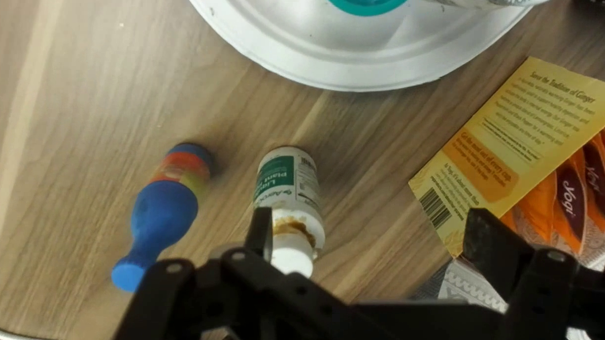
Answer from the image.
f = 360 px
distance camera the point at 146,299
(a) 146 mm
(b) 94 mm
b
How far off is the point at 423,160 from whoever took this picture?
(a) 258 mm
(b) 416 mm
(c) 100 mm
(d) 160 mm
a
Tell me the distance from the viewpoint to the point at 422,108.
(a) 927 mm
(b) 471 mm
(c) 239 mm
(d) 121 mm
c
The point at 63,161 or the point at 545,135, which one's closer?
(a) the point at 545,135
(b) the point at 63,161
a
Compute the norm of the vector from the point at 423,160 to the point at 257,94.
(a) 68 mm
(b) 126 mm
b
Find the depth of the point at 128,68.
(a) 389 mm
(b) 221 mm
b
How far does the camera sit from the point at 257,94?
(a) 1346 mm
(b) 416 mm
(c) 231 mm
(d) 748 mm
c
